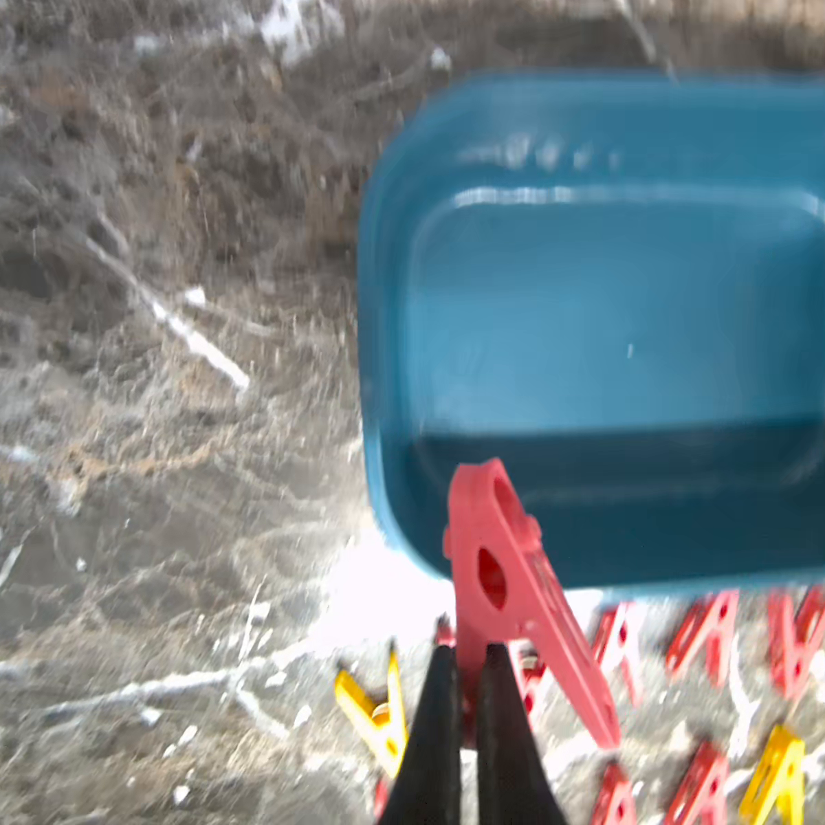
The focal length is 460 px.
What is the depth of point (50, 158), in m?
0.19
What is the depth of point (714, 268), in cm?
22.0
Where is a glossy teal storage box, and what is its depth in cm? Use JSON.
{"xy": [698, 290], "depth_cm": 22.1}
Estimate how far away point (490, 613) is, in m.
0.08
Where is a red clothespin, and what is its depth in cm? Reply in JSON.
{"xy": [711, 617], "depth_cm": 23.6}
